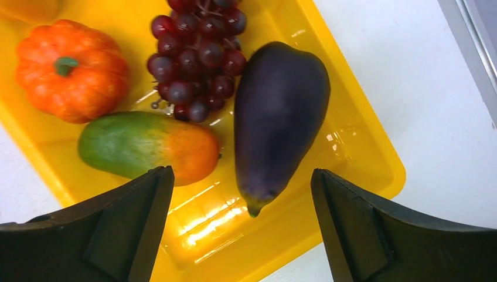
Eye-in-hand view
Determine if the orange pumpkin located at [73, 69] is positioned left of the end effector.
yep
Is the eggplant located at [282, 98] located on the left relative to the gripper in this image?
nope
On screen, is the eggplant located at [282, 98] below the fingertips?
nope
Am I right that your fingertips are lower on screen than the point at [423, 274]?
nope
